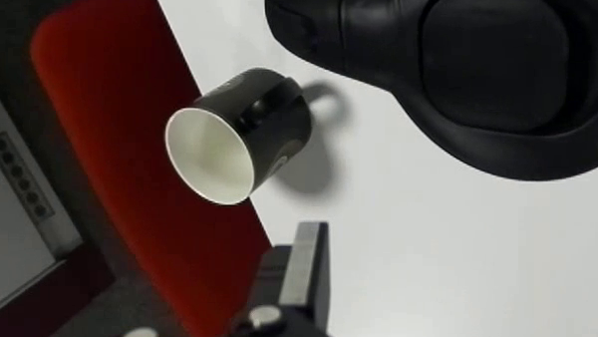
What is the Euclidean distance between the spot at (x=74, y=283) and the handle at (x=361, y=19)? Give it in centimetres.
219.0

Is the handle at (x=361, y=19) at less than 40 centimetres from the camera? Yes or no?
Yes

Kindly provide the distance between the spot at (x=35, y=138) and the spot at (x=418, y=294). Give it in centimetres.
183.0

What's the distance from my viewpoint to the spot at (x=74, y=283)? Give it in centimetres.
228.9

camera to the spot at (x=193, y=132) distance pls
Give it in centimetres.
58.8

I'd like the distance from the camera to the spot at (x=306, y=28). Give it in centimetres.
28.8

Which sits further from the lens, the spot at (x=35, y=138) or the spot at (x=292, y=229)?
spot at (x=35, y=138)

